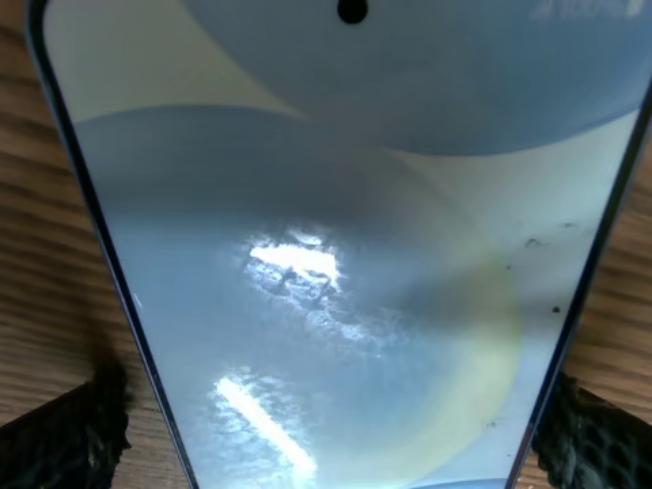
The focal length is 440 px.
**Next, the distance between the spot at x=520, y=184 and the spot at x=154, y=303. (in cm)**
6.1 cm

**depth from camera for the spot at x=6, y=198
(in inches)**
2.9 in

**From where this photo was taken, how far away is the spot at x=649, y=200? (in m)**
0.070 m

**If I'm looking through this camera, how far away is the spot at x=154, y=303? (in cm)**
7.5 cm

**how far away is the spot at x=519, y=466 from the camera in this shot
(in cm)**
9.9 cm

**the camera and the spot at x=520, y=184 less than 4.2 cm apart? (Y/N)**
N

